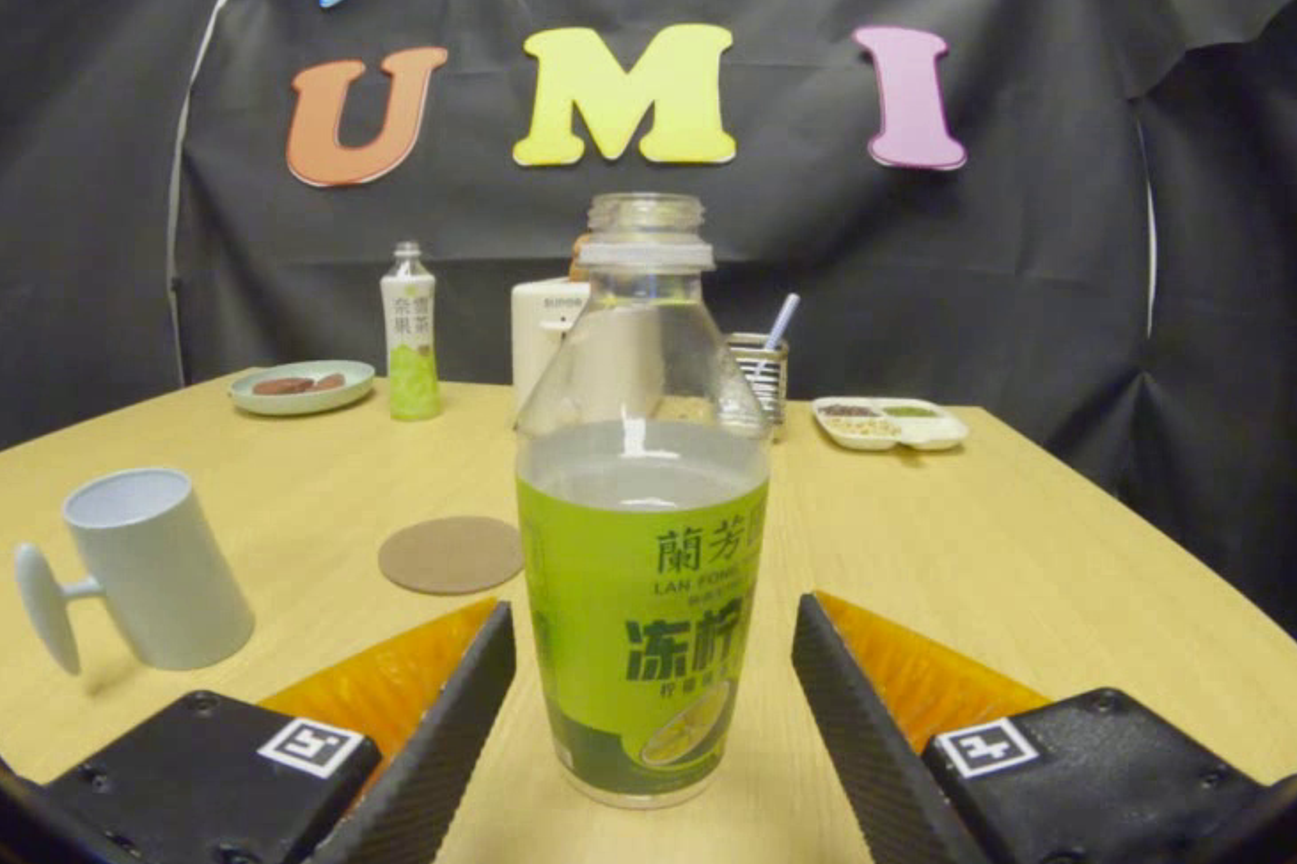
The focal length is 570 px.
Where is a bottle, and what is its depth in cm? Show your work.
Pixel: (641, 428)
Opposite edges: (518, 500), (765, 500)
Apparent size = 765 - 518 = 247 px
Actual size ≈ 5.1 cm
Distance from the camera = focal length * actual size / apparent size = 570 * 5.1 / 247 = 11.8 cm
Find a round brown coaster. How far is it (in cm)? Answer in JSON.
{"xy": [444, 557], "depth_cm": 30.6}
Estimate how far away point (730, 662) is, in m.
0.126
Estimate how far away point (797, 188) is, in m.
0.743
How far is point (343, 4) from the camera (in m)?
0.731
